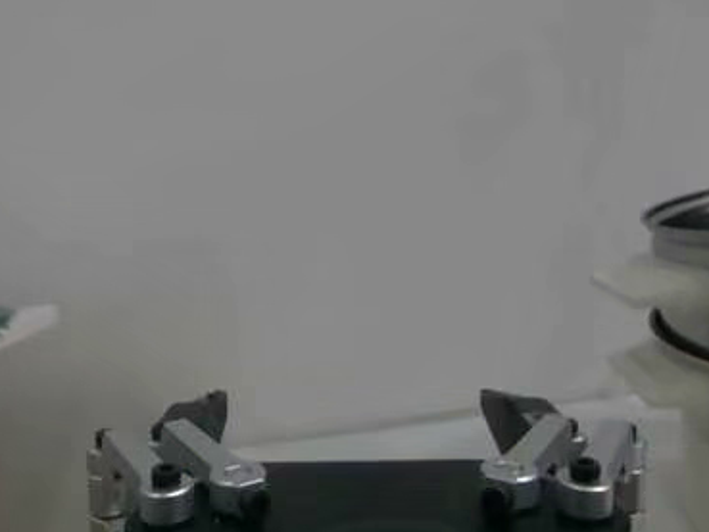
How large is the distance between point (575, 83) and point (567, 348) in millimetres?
277

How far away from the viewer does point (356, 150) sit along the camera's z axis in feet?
2.21

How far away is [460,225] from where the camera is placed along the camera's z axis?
678mm

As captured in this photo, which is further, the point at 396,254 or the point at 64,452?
the point at 64,452

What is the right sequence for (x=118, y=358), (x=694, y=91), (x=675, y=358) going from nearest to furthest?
(x=675, y=358), (x=694, y=91), (x=118, y=358)

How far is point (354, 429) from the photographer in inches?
28.28

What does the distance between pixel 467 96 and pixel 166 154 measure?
331 millimetres

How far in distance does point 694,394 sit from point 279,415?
47.2 cm

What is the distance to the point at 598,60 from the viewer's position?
64.2cm

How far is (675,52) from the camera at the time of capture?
636 mm

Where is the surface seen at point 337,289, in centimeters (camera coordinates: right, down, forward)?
(-2.0, 2.5, 69.8)

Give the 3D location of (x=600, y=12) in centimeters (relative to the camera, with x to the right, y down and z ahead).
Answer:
(24.5, -25.3, 63.5)

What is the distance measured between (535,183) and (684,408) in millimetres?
347

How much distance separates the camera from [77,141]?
692 millimetres

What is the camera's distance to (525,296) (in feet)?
2.25

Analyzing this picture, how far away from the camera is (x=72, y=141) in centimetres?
69.2

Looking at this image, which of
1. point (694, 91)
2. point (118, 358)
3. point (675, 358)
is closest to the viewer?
point (675, 358)

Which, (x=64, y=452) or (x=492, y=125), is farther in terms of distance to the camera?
(x=64, y=452)

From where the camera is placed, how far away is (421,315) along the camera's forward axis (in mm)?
697

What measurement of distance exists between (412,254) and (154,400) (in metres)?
0.35

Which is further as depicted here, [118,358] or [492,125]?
[118,358]

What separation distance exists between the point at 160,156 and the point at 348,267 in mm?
242

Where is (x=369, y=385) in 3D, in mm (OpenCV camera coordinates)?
(16, 133, 713)
